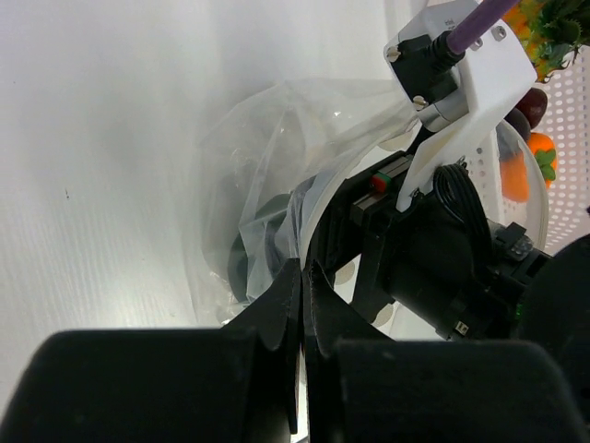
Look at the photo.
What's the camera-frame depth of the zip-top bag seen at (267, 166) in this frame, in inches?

12.6 in

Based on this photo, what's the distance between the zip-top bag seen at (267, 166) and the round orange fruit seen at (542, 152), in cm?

33.3 cm

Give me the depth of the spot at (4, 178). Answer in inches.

9.0 in

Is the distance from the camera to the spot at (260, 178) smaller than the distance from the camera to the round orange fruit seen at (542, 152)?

Yes

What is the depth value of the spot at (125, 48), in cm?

25.7 cm

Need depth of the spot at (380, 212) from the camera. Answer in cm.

15.3 cm

